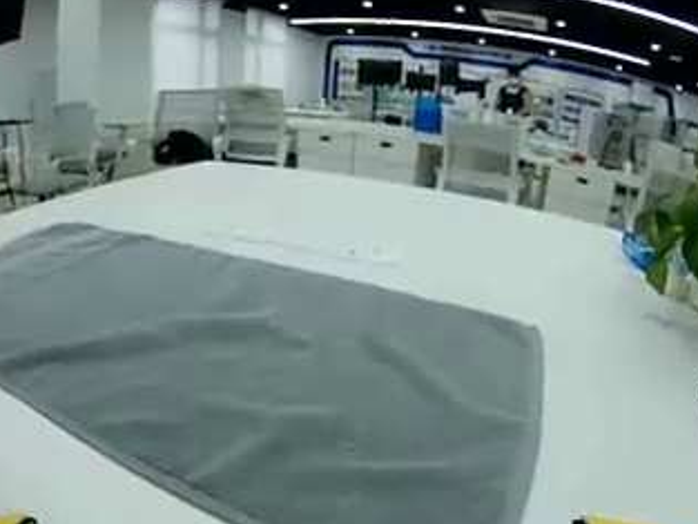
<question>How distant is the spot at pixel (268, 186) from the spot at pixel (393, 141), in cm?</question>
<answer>199.8</answer>
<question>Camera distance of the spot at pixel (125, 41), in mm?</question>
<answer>4182</answer>
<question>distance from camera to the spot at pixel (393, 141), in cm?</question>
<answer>291.7</answer>
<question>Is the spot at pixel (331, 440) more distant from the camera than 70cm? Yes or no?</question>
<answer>No</answer>
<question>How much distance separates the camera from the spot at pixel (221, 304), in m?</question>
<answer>0.469</answer>
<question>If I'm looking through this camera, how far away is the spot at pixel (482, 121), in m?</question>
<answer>2.824</answer>
